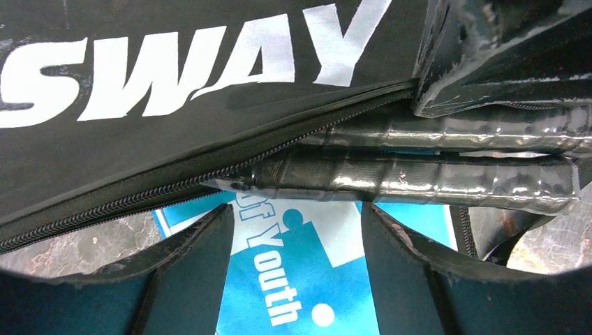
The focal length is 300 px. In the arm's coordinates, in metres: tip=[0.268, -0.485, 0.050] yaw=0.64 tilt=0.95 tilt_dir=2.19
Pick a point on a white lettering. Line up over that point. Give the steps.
White lettering: at (29, 87)
Spot straight below the gripper: (296, 204)
Offset right in the picture ~ -0.159 m
Offset up in the picture ~ 0.070 m
Picture right, in the arm's axes = (cos(yaw), sin(yaw)) = (cos(0.64), sin(0.64)) = (0.802, 0.597)
Picture up, in the arm's axes = (-sin(yaw), cos(yaw)) = (-0.597, 0.802)
Move = offset right * picture right + offset up * picture up = -0.159 * (0.802, 0.597) + 0.070 * (-0.597, 0.802) = (-0.169, -0.039) m
Target = tip + move = (0.268, -0.485) + (-0.169, -0.039) = (0.099, -0.524) m
Distance to move = sqrt((-0.169)**2 + (-0.039)**2) = 0.173 m
Lined up before moving (within 0.02 m)? 0.173 >= 0.02, so no
